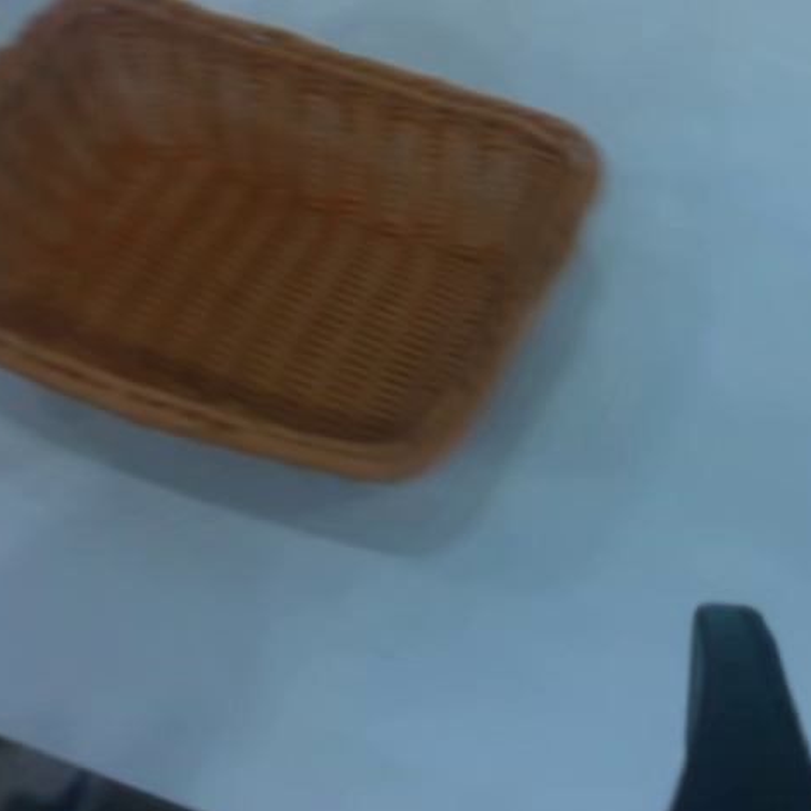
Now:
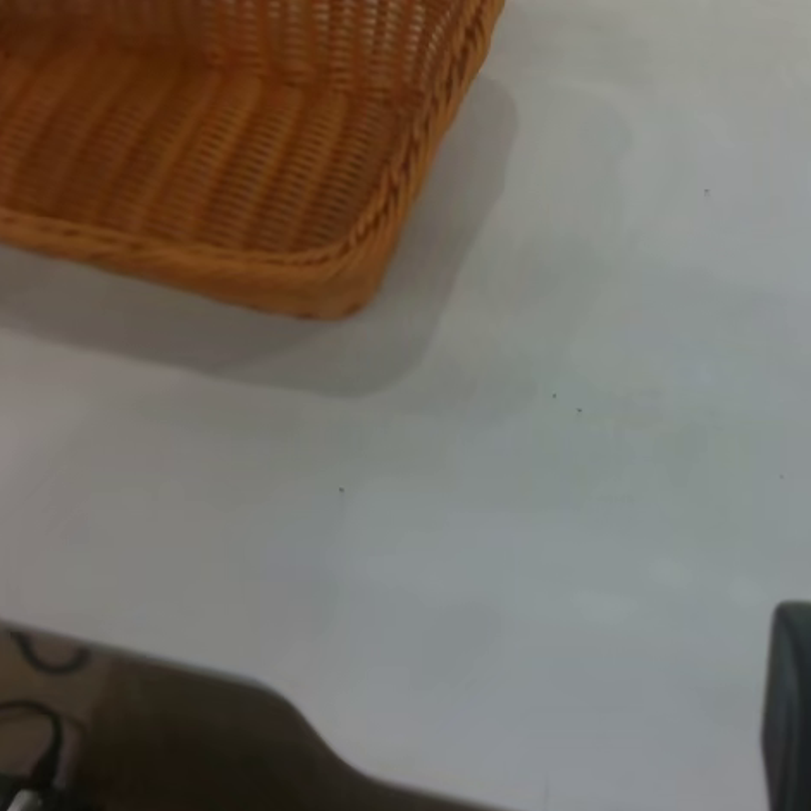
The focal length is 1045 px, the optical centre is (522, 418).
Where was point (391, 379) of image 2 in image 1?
[449, 545]
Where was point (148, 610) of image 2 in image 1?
[194, 761]
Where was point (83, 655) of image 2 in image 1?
[130, 793]
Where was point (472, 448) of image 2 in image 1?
[521, 627]
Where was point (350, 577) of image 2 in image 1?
[388, 750]
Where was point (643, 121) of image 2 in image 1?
[724, 298]
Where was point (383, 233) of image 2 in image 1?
[453, 422]
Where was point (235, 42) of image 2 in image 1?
[336, 191]
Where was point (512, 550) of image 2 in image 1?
[549, 740]
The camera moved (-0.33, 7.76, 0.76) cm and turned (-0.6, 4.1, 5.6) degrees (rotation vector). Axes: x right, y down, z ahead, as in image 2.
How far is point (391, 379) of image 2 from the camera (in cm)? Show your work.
Match in image 1: (449, 545)
Lens distortion: small
Without the rotation = (449, 545) rotated by (0.6, -4.1, -5.6) degrees = (386, 545)
Shift in y = 545 - 379 = 166 px
Pixels from centre = 545 - 418 = 127 px
Depth = (focal length * move down - pixels from centre * move ahead) / shift = (1045 * 7.76 - 127 * 0.76) / 166 = (8109.2 - 96.52) / 166 = 8012.68 / 166 = 48.3 cm
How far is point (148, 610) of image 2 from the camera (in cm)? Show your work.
Match in image 1: (194, 761)
Lens distortion: small
Without the rotation = (194, 761) rotated by (0.6, -4.1, -5.6) degrees = (147, 792)
Shift in y = 792 - 610 = 182 px
Pixels from centre = 792 - 418 = 374 px
Depth = (focal length * move down - pixels from centre * move ahead) / shift = (1045 * 7.76 - 374 * 0.76) / 182 = (8109.2 - 284.24) / 182 = 7824.96 / 182 = 43.0 cm
